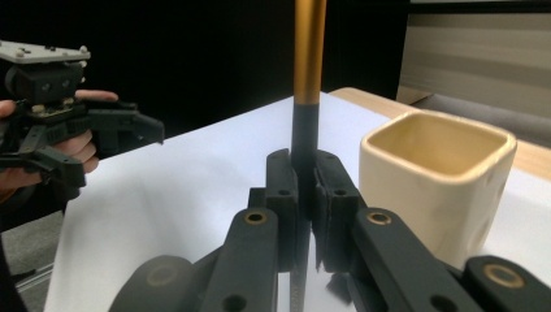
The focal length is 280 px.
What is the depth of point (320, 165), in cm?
9.4
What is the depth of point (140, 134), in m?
0.306
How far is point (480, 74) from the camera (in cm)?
127.9
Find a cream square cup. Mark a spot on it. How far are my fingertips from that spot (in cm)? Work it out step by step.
Where the fingertips would meet: at (297, 171), depth ≈ 11.2 cm
Cream square cup: at (437, 156), depth ≈ 24.4 cm
Ahead = object depth − fingertip depth = 24.4 − 11.2 = 13.2 cm
Right of the fingertips ≈ 13.2 cm
Down from the fingertips ≈ -0.5 cm
Total distance = √(ahead² + right² + down²) = √(13.2² + 13.2² + (-0.5)²) = 18.7 cm
